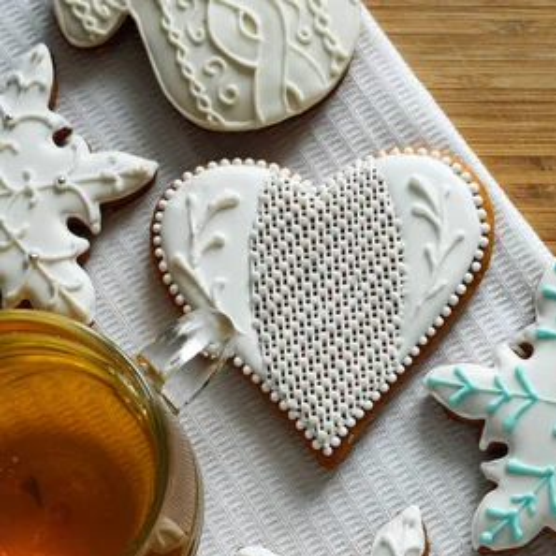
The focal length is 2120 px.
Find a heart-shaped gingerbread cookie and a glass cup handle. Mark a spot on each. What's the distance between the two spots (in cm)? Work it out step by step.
Heart-shaped gingerbread cookie: pixel (328, 274), depth ≈ 55.1 cm
Glass cup handle: pixel (188, 354), depth ≈ 50.8 cm
Difference in the image plane ≈ 3.6 cm
Depth difference = 55.1 - 50.8 = 4.3 cm
Distance = √(difference in the image plane² + depth difference²) = √(3.6² + 4.3²) = 5.6 cm
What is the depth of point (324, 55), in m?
0.555
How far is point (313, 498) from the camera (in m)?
0.550
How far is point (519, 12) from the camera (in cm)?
57.0
